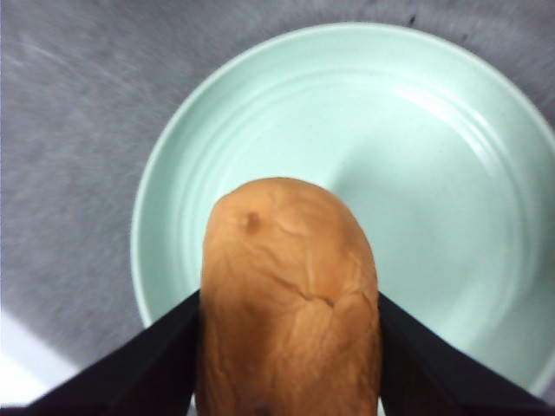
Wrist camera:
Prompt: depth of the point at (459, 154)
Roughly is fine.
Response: ~19 cm

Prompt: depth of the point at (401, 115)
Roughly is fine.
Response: ~19 cm

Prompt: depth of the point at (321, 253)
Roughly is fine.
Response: ~10 cm

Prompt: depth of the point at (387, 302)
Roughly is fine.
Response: ~11 cm

